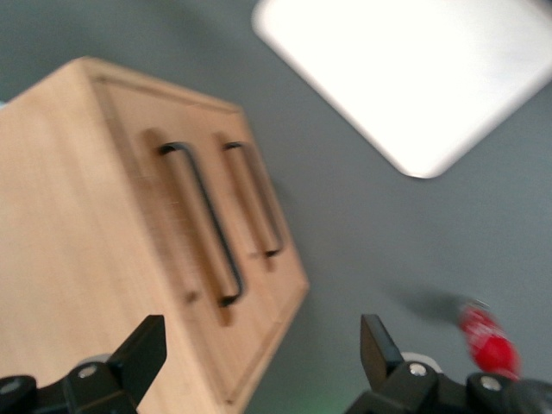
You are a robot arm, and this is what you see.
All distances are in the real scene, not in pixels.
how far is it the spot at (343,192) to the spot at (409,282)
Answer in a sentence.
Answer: A string stretched from the spot at (343,192) to the spot at (409,282) would measure 187 millimetres.
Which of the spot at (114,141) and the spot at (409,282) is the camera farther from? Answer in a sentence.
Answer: Looking at the spot at (114,141) and the spot at (409,282), the one further back is the spot at (409,282).
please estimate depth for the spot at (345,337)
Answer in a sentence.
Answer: Looking through the camera, the spot at (345,337) is about 605 millimetres away.
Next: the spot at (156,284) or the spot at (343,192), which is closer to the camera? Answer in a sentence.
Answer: Of the spot at (156,284) and the spot at (343,192), the shallower in depth is the spot at (156,284).
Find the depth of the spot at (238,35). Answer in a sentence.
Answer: Looking through the camera, the spot at (238,35) is about 564 millimetres away.
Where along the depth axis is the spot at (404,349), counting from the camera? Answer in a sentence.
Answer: The estimated depth of the spot at (404,349) from the camera is 579 millimetres.
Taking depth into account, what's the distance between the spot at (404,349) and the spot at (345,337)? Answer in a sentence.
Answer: distance from the spot at (404,349) to the spot at (345,337) is roughly 102 millimetres
